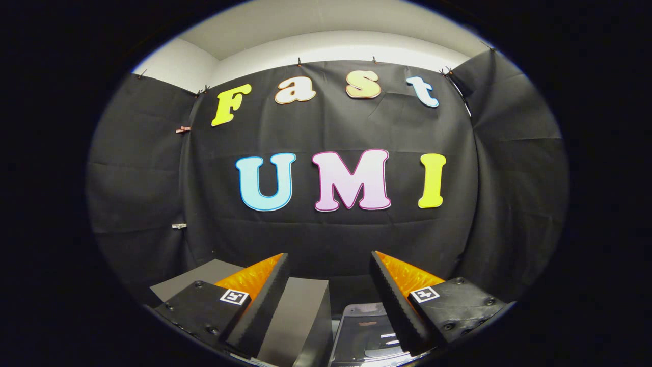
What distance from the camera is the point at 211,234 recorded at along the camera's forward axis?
82.1 centimetres

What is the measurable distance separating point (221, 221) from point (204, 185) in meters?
0.28

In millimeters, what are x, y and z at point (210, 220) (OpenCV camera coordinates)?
(-733, 211, 816)

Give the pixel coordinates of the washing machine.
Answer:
(363,331)

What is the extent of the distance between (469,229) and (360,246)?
0.73 m

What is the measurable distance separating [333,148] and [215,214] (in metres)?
0.79

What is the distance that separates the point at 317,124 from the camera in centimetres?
76.1

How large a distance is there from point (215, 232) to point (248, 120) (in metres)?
0.79

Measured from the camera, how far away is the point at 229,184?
2.615 ft

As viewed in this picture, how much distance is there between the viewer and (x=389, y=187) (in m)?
0.76

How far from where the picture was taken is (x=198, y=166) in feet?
2.65

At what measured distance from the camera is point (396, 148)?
749mm

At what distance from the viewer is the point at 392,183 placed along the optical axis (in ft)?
2.48

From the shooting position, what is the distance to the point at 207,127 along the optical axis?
31.42 inches

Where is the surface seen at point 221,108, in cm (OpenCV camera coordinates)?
(-70.5, -60.9, 79.2)

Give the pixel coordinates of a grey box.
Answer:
[301,316]
